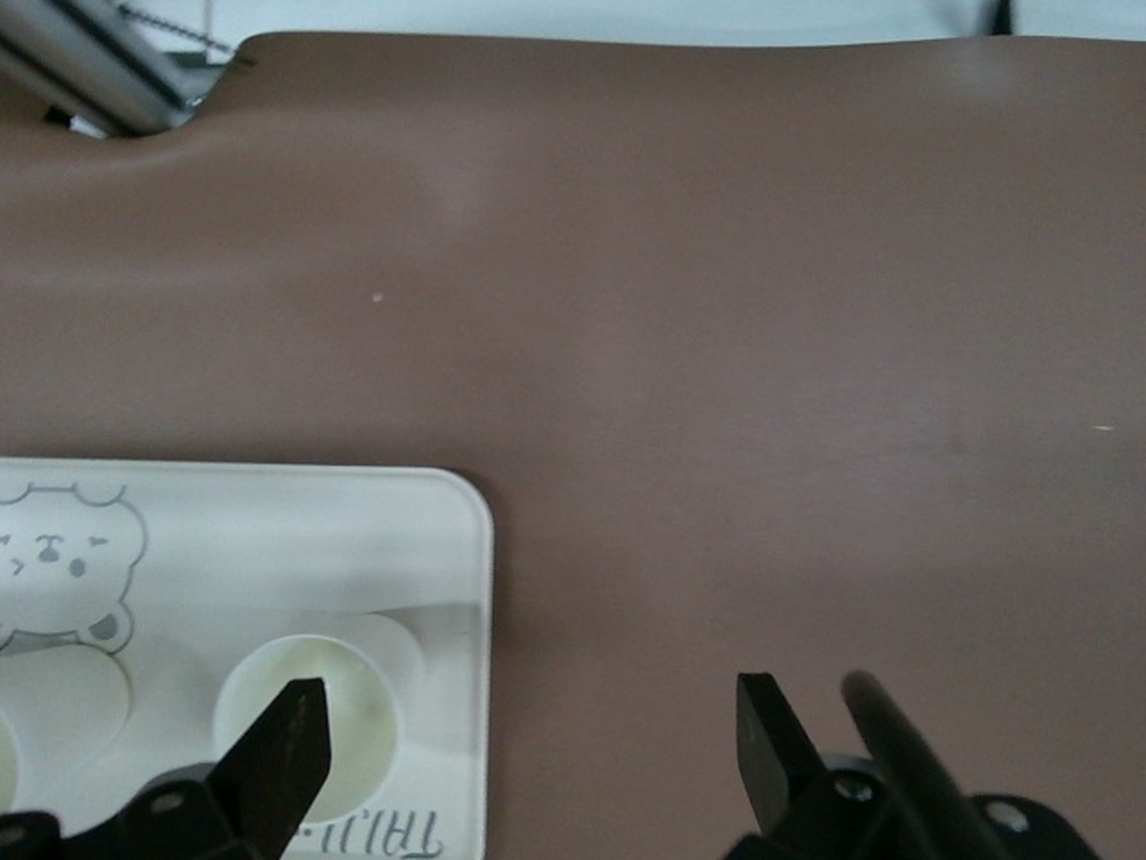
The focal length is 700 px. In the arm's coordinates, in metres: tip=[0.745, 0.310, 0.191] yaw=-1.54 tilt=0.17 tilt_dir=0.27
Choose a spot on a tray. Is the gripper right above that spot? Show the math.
Tray: pixel (224, 559)
Going straight down, the gripper lands at: (569, 567)
Gap right in the image ≈ -0.181 m
Gap up in the image ≈ 0.007 m
Image right, in the arm's axes = (cos(yaw), sin(yaw)) = (cos(-1.54), sin(-1.54)) = (0.031, -1.000)
Image up, in the arm's axes = (-sin(yaw), cos(yaw)) = (1.000, 0.031)
Move = gap right · image right + gap up · image up = -0.181 · (0.031, -1.000) + 0.007 · (1.000, 0.031) = (0.001, 0.181) m
New position = tip + move = (0.745, 0.310) + (0.001, 0.181) = (0.746, 0.491) m
Distance to move = √(0.001² + 0.181²) = 0.181 m
Lined up (within 0.02 m)? 0.181 ≥ 0.02, so no
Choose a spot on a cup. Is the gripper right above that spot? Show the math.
Cup: pixel (65, 697)
Going straight down, the gripper lands at: (569, 567)
Gap right in the image ≈ -0.231 m
Gap up in the image ≈ -0.050 m
Image right, in the arm's axes = (cos(yaw), sin(yaw)) = (cos(-1.54), sin(-1.54)) = (0.031, -1.000)
Image up, in the arm's axes = (-sin(yaw), cos(yaw)) = (1.000, 0.031)
Move = gap right · image right + gap up · image up = -0.231 · (0.031, -1.000) + (-0.050) · (1.000, 0.031) = (-0.057, 0.229) m
New position = tip + move = (0.745, 0.310) + (-0.057, 0.229) = (0.688, 0.539) m
Distance to move = √((-0.057)² + 0.229²) = 0.236 m
Lined up (within 0.02 m)? 0.236 ≥ 0.02, so no
